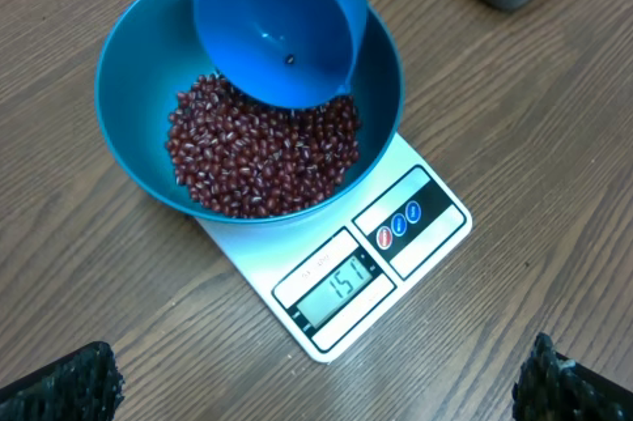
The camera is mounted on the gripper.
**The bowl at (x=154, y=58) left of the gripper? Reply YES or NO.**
YES

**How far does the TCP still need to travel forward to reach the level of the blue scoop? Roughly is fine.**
Around 7 inches to go.

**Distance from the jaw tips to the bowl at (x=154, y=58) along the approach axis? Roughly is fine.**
About 8 inches.

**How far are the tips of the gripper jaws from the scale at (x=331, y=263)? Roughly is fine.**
The gap is 8 inches.

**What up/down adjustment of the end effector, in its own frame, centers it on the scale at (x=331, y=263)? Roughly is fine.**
The gripper should go 3 inches down.

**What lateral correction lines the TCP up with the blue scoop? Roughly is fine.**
Best guess: 1 inch to the left.

